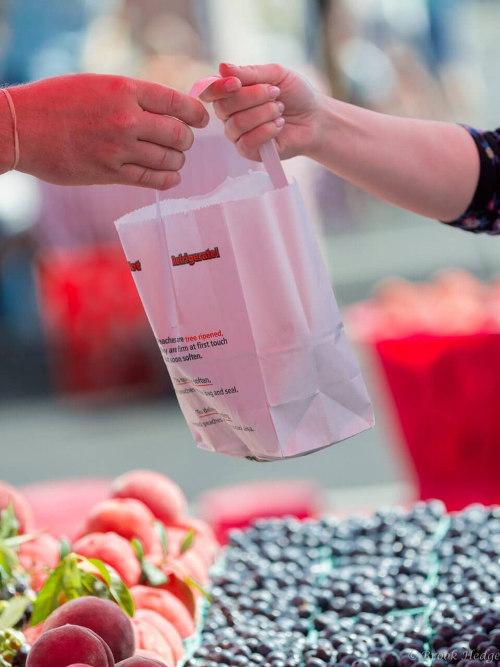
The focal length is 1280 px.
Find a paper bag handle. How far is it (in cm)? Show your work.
Pixel: (263, 149)
Edge pixels: (198, 80), (288, 184)
Size in pixels = √((288 - 198)² + (184 - 80)²) = 138 px
Physical size ≈ 11.0 cm
Distance = focal length × physical size / size in pixels = 1280 × 11.0 / 138 = 102.0 cm
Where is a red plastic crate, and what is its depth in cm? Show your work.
Pixel: (96, 323)
Edge pixels: (63, 249), (126, 392)
Size in pixels = √((126 - 63)² + (392 - 249)²) = 156 px
Physical size ≈ 43.4 cm
Distance = focal length × physical size / size in pixels = 1280 × 43.4 / 156 = 356.1 cm
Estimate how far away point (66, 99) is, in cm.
93.6
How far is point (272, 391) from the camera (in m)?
0.993
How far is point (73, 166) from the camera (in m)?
0.954
